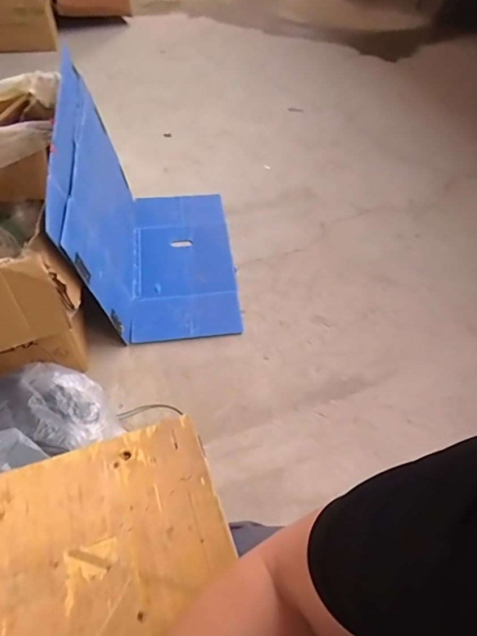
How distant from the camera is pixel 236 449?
1.198 m

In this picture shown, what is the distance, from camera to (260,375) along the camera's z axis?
1.386 m

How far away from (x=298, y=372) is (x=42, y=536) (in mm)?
1007

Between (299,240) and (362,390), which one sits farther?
(299,240)

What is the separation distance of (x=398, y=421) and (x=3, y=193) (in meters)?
1.453

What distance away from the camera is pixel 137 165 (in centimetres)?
219.3

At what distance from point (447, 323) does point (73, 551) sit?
1.425 metres

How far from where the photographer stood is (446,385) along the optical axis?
4.489ft

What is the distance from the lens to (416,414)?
127.5cm

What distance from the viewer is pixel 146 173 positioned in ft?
7.245

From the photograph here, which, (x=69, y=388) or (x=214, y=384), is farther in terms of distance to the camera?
(x=214, y=384)

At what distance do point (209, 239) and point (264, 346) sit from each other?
60.3 centimetres

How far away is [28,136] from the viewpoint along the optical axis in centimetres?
132.8

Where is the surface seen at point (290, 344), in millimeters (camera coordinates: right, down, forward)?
(178, 91, 1466)

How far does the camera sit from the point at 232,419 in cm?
124.2

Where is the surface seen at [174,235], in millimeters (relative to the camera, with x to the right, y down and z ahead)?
(-269, -347, 1819)

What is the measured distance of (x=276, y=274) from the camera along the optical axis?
1.663 m

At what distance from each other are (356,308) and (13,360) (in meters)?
1.122

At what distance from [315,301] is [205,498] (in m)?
1.172

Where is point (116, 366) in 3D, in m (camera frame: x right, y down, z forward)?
(-0.400, 0.159, 1.418)

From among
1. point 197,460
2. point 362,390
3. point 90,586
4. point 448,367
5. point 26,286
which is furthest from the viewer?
point 448,367

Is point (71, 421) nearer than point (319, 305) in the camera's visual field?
Yes

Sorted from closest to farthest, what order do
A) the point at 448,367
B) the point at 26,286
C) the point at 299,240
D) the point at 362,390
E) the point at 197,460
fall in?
the point at 197,460 → the point at 26,286 → the point at 362,390 → the point at 448,367 → the point at 299,240
